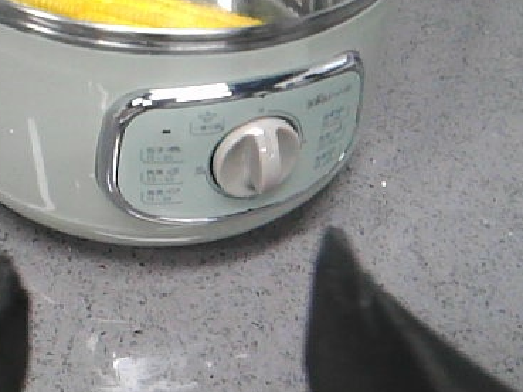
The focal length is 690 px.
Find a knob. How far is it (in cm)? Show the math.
Location: (254, 162)
Edges: (213, 171), (299, 143)
Size in pixels = sqrt((299 - 213)^2 + (171 - 143)^2) = 90 px
Real size ≈ 3.8 cm
Depth = focal length * real size / size in pixels = 690 * 3.8 / 90 = 29.1 cm
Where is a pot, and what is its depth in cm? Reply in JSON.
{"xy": [118, 133], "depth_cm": 27.1}
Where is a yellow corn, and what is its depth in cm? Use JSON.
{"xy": [95, 0], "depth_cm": 34.5}
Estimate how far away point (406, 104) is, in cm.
44.9
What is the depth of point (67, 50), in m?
0.255
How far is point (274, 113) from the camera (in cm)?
27.5
